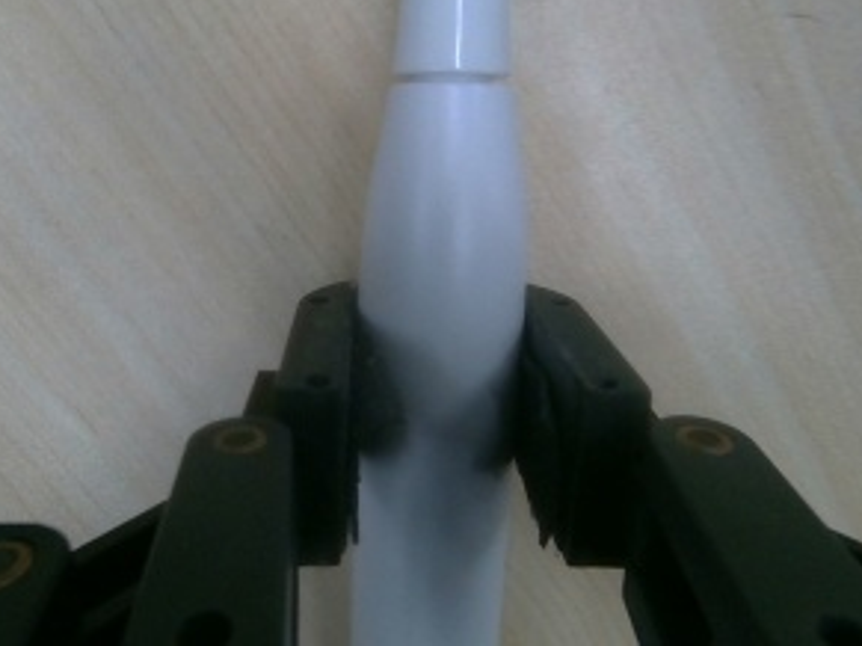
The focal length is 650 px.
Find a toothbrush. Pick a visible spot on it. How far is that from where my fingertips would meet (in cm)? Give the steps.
Where the fingertips would meet: at (423, 327), depth: about 11.2 cm
Toothbrush: at (445, 217), depth: about 7.7 cm
Ahead = object depth - fingertip depth = 7.7 - 11.2 = -3.5 cm
Right of the fingertips: about 0.0 cm
Down from the fingertips: about -1.5 cm
Total distance = sqrt(ahead^2 + right^2 + down^2) = sqrt((-3.5)^2 + 0.0^2 + (-1.5)^2) = 3.8 cm
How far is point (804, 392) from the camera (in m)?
0.117
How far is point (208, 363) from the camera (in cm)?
11.6
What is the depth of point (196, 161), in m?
0.106
